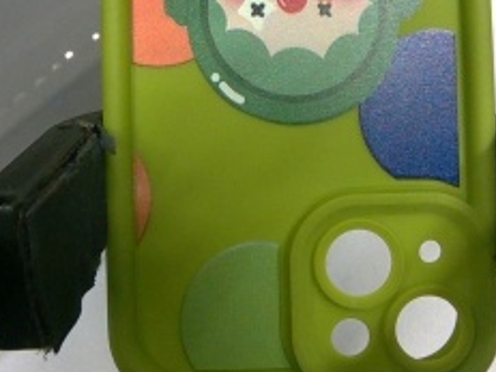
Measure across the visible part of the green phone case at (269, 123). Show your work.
Actual size ≈ 6.9 cm
Edge pixels: (108, 127), (495, 119)
Size in the image = √((495 - 108)² + (127 - 119)²) = 387 px
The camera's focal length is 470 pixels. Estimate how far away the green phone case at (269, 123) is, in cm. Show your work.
Depth = focal length · actual size / size in the image = 470 · 6.9 / 387 = 8.4 cm
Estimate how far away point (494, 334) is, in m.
0.08
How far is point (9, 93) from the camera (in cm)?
22.6
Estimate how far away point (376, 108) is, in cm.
8.2
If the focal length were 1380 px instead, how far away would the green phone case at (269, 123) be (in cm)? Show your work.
Depth = focal length · actual size / size in the image = 1380 · 6.9 / 387 = 24.6 cm
